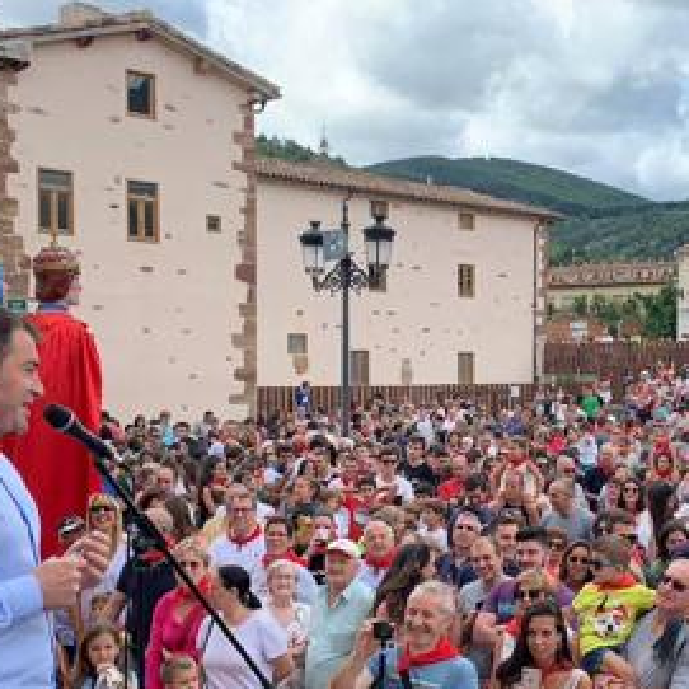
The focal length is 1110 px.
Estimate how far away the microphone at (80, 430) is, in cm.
288.3
